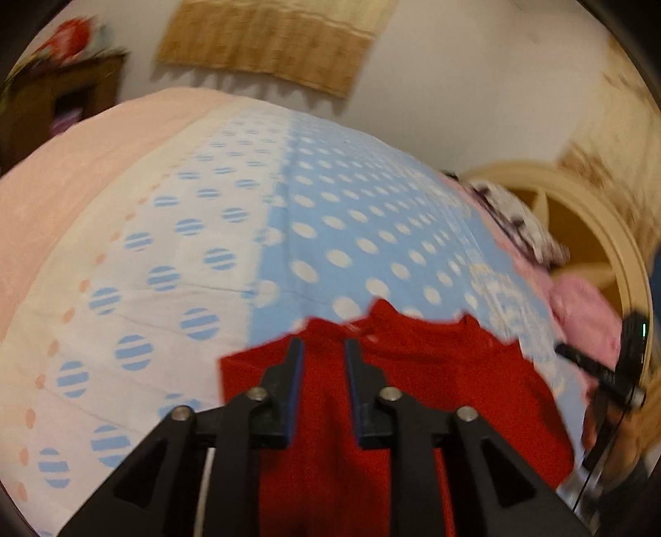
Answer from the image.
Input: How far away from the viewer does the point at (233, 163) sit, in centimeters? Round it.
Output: 36 cm
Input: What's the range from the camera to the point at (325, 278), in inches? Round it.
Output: 10 in
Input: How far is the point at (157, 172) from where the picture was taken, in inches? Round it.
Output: 11 in
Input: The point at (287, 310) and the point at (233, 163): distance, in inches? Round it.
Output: 11 in
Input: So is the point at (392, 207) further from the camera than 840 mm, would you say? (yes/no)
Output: No
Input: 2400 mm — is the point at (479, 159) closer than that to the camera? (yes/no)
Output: Yes
